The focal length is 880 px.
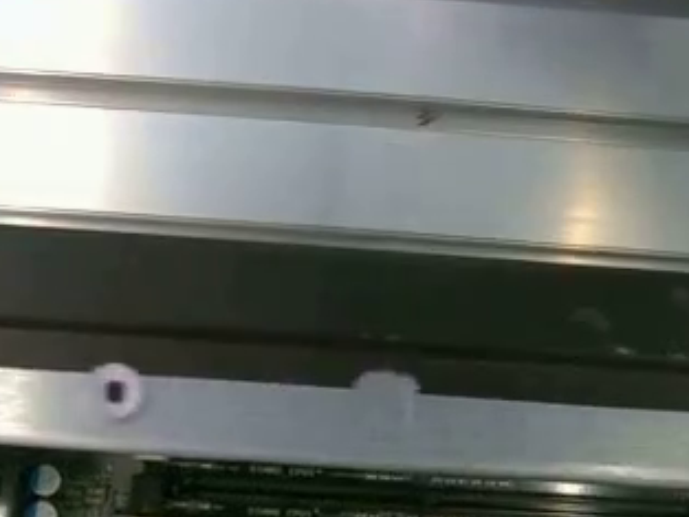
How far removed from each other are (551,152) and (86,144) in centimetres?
13.5

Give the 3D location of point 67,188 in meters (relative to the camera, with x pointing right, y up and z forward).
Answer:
(-0.078, 0.020, 0.244)

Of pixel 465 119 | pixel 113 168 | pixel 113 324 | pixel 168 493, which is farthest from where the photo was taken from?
pixel 465 119

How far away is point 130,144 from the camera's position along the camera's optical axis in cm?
25.0

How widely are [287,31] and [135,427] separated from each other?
0.206 meters

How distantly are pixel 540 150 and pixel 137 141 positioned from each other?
0.384ft

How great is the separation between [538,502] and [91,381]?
175 mm

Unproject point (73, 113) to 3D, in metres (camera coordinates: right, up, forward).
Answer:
(-0.077, 0.042, 0.249)

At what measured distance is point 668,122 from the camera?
0.275 meters

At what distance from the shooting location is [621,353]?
0.252 feet

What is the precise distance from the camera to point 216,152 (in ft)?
0.831

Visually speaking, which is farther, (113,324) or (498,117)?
(498,117)

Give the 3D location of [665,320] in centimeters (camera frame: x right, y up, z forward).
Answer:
(2.7, -0.5, 7.8)

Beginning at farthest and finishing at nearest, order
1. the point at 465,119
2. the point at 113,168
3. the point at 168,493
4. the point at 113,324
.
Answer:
the point at 465,119 → the point at 113,168 → the point at 168,493 → the point at 113,324

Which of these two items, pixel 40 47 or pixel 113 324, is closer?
pixel 113 324

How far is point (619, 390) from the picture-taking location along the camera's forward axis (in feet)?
0.254

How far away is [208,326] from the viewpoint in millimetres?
74

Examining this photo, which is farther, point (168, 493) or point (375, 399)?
point (168, 493)

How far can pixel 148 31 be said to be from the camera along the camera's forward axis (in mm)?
256

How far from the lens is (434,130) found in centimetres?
26.5

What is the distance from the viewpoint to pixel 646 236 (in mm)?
266

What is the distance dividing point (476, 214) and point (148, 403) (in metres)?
0.198
